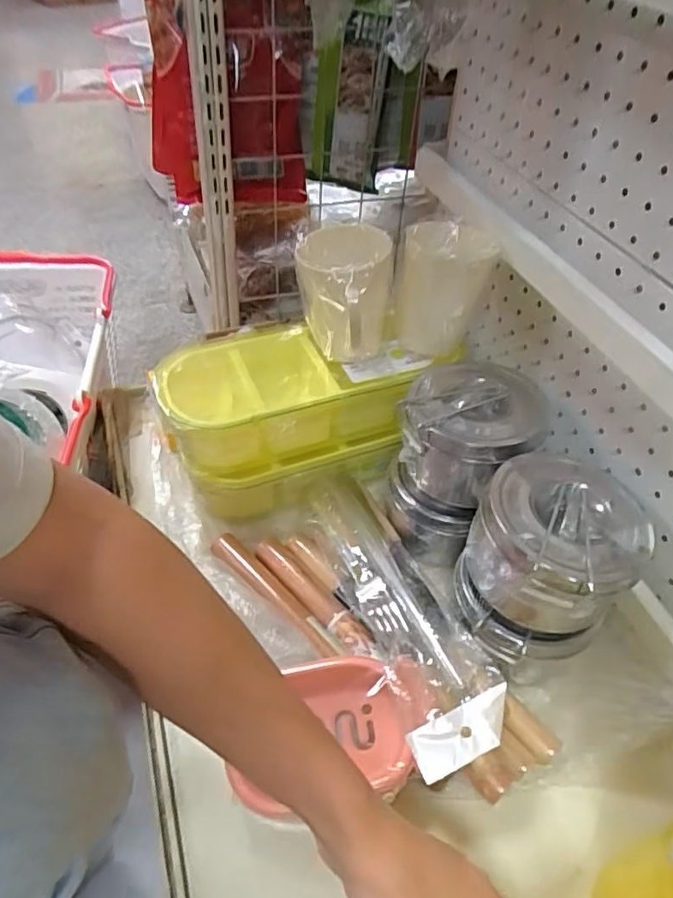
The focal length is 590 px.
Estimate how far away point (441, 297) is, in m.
0.530
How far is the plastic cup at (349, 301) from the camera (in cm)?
54.6
